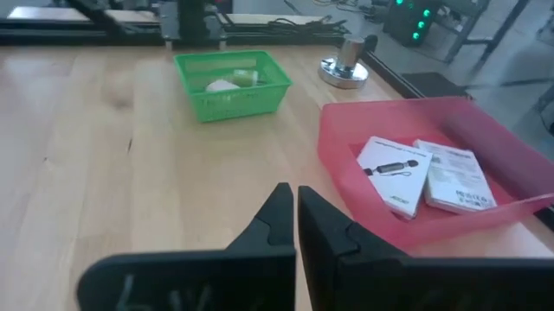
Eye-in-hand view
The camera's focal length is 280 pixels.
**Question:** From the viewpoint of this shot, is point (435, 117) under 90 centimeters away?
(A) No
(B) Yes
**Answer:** (B) Yes

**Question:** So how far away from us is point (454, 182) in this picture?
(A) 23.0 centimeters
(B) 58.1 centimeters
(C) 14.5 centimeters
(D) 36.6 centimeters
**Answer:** (D) 36.6 centimeters

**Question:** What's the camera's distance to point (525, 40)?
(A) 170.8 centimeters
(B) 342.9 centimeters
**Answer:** (B) 342.9 centimeters

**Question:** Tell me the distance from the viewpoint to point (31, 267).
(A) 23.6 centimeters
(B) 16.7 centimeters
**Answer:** (A) 23.6 centimeters

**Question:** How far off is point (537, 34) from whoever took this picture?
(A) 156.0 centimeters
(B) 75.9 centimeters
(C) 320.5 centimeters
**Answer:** (C) 320.5 centimeters

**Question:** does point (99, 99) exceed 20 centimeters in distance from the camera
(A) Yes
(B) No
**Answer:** (A) Yes

